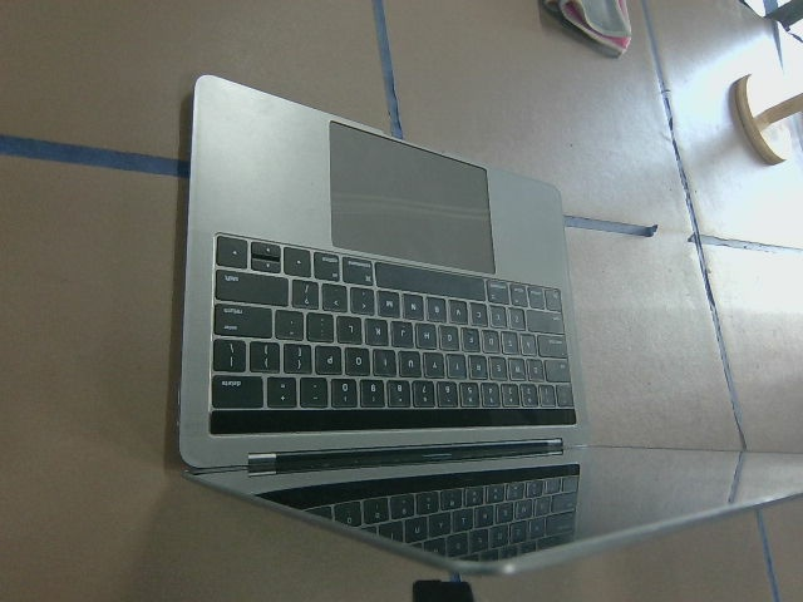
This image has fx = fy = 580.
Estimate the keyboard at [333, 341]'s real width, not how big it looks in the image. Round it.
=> 10 cm
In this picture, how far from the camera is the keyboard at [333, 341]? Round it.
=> 34 cm
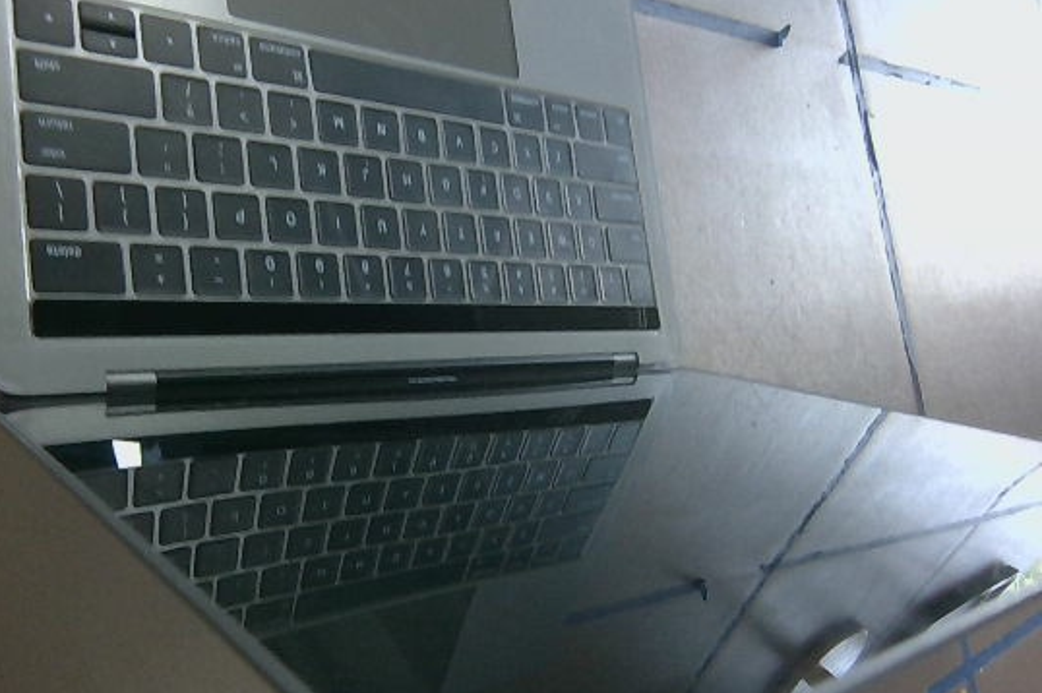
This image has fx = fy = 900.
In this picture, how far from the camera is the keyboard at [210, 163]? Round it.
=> 30 cm
